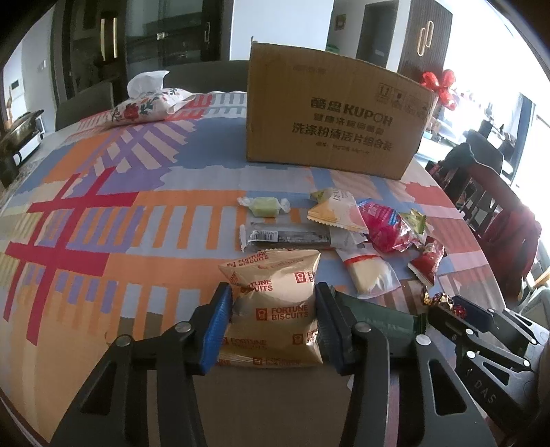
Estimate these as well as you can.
* **the cardboard box at (333, 113) to pixel (404, 294) dist (mm):** 194
* **the gold biscuit bag at (275, 303) camera depth (mm):** 106
* **measured depth of the cardboard box at (333, 113) (mm):** 197
* **estimated depth of pixel (100, 247) (mm):** 151
* **true distance the gold biscuit bag at (275, 303) to pixel (379, 207) (mm):** 136
* **depth of pixel (421, 184) (mm):** 276
